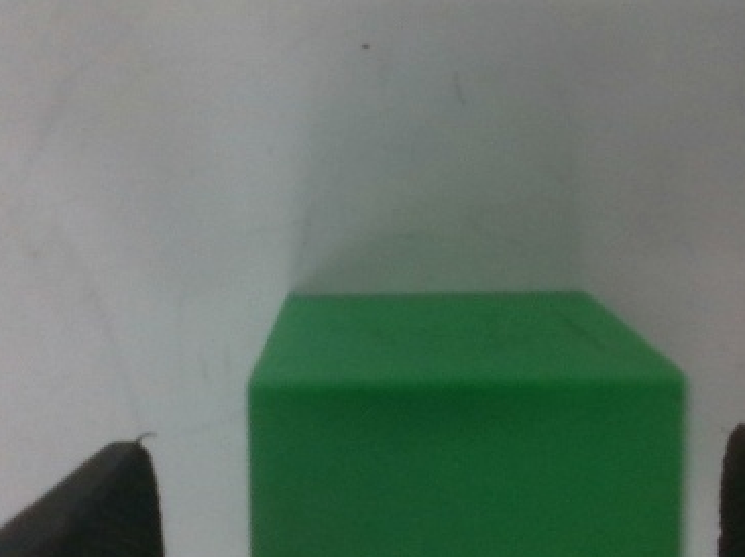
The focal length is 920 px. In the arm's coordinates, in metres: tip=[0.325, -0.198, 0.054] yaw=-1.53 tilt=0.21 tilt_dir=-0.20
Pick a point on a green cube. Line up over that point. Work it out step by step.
Green cube: pixel (471, 415)
Going straight down, the gripper lands at: (448, 492)
Gap right in the picture ≈ 0.003 m
Gap up in the picture ≈ 0.015 m
Picture right, in the arm's axes = (cos(yaw), sin(yaw)) = (cos(-1.53), sin(-1.53)) = (0.041, -0.999)
Picture up, in the arm's axes = (-sin(yaw), cos(yaw)) = (0.999, 0.041)
Move = gap right × picture right + gap up × picture up = 0.003 × (0.041, -0.999) + 0.015 × (0.999, 0.041) = (0.015, -0.002) m
Target = tip + move = (0.325, -0.198) + (0.015, -0.002) = (0.340, -0.200) m
Length of the move = √(0.015² + (-0.002)²) = 0.015 m
Lined up already (within 0.02 m)? 0.015 < 0.02, so yes
